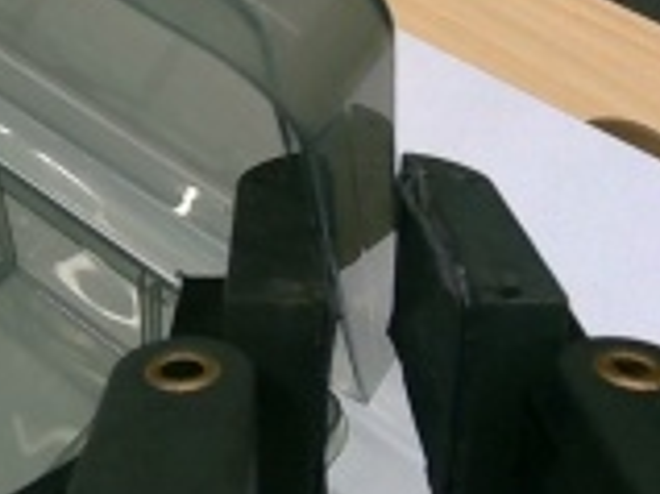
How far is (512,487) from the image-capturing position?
0.271 ft

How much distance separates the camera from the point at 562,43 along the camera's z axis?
1.149 feet

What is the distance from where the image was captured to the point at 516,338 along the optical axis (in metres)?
0.08

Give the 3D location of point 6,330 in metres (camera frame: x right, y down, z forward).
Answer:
(-0.080, 0.020, 0.221)

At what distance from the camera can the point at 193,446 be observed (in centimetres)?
6.3

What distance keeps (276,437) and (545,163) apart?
218 millimetres

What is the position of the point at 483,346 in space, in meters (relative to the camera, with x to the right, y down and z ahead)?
(0.013, 0.008, 0.078)

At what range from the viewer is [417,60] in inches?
11.77

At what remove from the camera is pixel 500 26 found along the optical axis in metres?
0.35

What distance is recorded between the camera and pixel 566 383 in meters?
0.07

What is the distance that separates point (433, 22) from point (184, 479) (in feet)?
1.01

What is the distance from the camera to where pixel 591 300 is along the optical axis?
0.25 m

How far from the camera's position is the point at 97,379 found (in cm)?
21.7

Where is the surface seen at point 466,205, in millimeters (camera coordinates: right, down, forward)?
(14, -4, 92)

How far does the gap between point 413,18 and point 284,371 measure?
0.29 m

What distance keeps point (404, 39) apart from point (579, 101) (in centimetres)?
7.4
